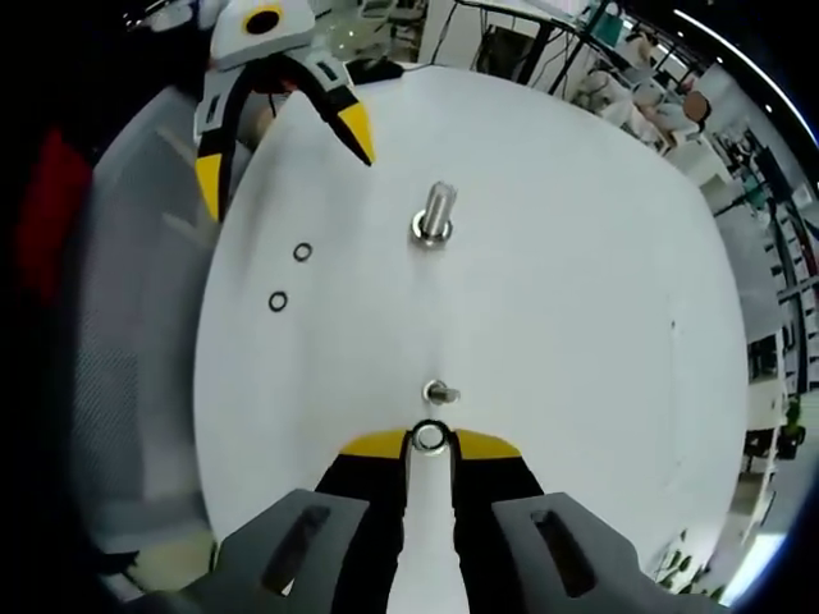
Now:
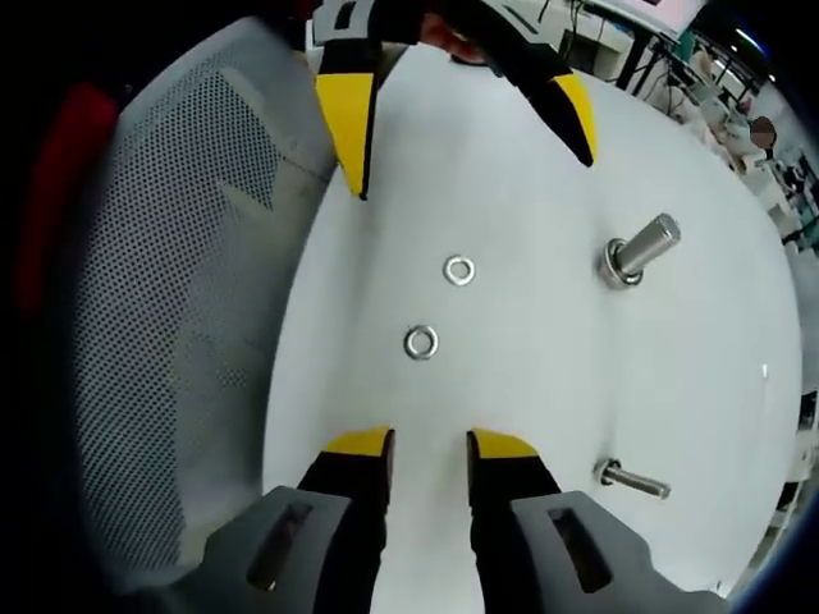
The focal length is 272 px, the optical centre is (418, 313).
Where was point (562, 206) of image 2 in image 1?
[390, 194]
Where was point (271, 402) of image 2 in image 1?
[197, 354]
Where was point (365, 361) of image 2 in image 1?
[248, 317]
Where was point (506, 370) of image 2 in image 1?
[334, 314]
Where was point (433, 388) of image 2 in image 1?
[287, 330]
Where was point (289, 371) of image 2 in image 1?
[207, 332]
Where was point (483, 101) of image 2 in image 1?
hidden
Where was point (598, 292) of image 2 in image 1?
[414, 255]
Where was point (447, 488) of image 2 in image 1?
[302, 402]
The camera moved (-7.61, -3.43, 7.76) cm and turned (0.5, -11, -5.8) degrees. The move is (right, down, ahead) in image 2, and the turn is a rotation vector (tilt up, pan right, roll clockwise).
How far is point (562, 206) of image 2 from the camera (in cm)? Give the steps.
In image 1: (390, 194)
Lens distortion: too large to triangulate
Estimated depth ≈ 17.4 cm
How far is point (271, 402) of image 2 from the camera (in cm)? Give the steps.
In image 1: (197, 354)
Lens distortion: too large to triangulate
Estimated depth ≈ 14.7 cm
